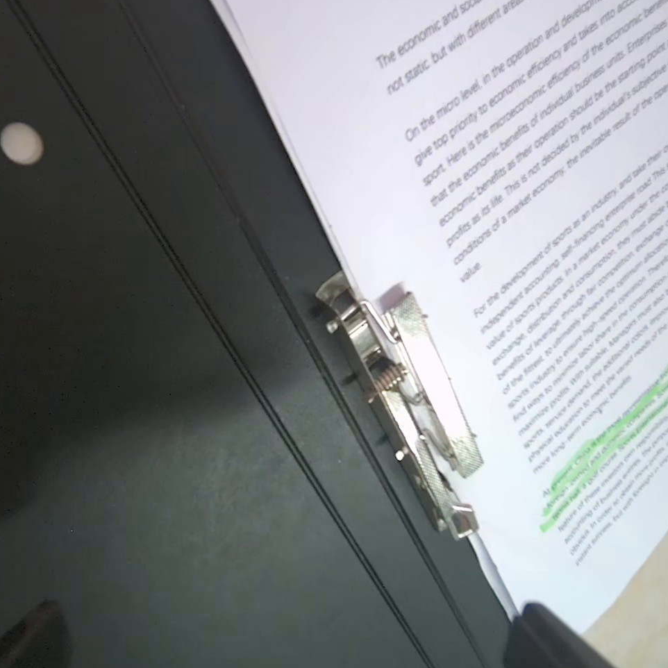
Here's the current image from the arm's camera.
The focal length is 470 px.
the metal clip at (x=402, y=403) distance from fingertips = 3 in
